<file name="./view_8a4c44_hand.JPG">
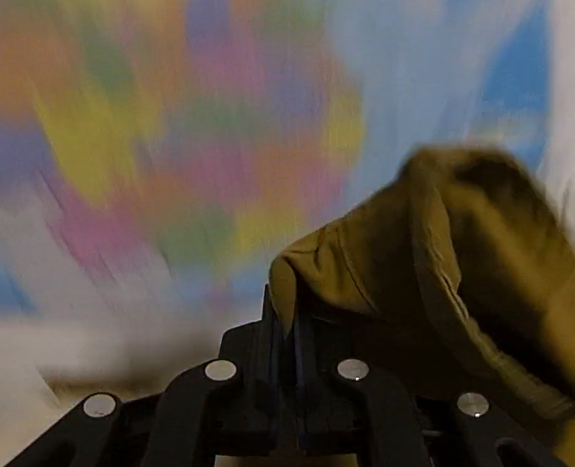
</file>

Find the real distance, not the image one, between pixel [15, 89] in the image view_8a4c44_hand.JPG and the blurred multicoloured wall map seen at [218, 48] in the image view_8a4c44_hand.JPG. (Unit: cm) 19.1cm.
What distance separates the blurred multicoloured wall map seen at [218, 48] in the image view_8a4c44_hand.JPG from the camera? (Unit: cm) 27.9cm.
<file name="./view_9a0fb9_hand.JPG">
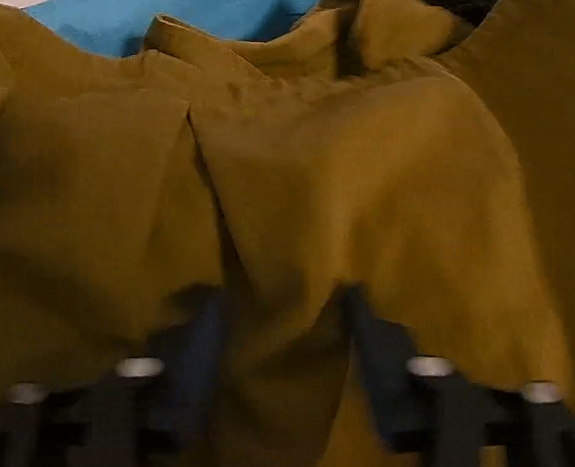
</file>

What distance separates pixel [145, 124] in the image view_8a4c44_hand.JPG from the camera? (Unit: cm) 30.2cm.
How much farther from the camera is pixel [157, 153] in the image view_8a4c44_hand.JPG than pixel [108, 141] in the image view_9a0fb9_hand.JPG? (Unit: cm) 20.0cm.
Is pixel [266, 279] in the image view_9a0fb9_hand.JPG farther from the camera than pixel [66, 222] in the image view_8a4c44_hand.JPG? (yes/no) No.
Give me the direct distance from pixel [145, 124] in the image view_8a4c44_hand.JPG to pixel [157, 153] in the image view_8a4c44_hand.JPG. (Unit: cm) 2.7cm.
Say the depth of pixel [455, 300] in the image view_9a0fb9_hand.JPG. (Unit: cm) 11.6cm.
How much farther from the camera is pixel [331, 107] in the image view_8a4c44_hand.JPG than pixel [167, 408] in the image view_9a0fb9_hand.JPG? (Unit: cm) 24.5cm.
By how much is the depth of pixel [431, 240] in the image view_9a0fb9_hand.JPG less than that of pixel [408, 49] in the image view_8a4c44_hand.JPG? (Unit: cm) 17.0cm.
